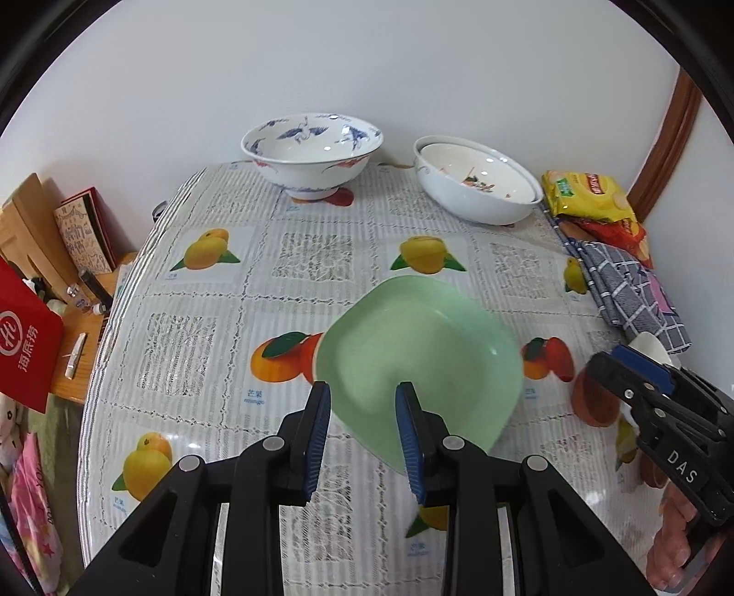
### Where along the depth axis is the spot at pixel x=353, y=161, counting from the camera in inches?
10.9 in

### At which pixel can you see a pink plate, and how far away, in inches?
Not in frame

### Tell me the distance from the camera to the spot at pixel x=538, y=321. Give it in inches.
10.8 in

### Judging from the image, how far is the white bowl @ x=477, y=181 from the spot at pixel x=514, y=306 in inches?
9.6 in

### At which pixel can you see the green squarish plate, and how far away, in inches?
x=422, y=358, 8.8 in

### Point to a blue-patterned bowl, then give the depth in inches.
x=312, y=154, 14.8 in

